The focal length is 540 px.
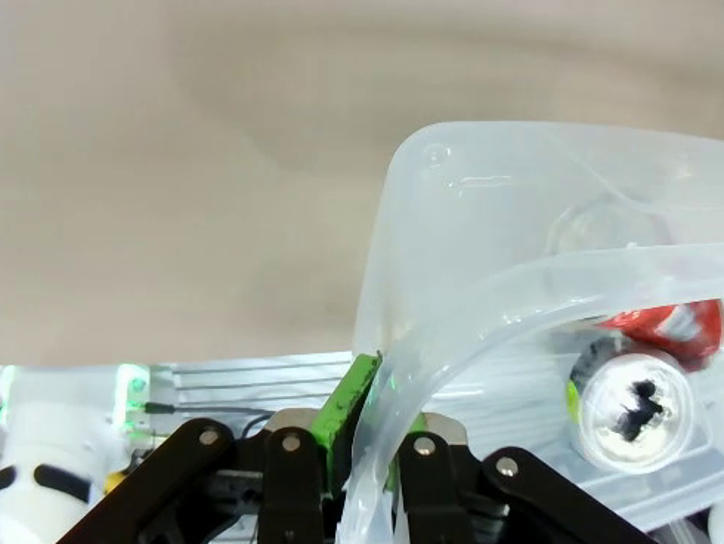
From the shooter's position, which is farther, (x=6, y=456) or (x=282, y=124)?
(x=6, y=456)

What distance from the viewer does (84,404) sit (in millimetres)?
482

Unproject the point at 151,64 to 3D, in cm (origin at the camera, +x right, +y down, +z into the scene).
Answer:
(-11.2, -11.0, 25.5)

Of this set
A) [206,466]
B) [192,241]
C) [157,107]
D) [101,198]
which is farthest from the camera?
[192,241]

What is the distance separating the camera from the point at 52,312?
34.2 centimetres

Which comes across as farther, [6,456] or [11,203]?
[6,456]

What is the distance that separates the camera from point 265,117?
0.289m

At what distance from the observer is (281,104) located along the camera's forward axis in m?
0.285

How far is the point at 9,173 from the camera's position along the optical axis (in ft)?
0.893

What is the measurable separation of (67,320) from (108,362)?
5.2cm

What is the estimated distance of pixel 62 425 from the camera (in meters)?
0.450

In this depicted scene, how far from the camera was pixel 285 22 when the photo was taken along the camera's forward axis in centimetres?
25.7

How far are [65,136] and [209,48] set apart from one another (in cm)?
9.9

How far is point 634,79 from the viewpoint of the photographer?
0.314m

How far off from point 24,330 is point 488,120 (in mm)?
362

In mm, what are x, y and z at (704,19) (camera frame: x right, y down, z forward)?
(241, -173, 291)

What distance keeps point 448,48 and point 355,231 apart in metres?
0.131
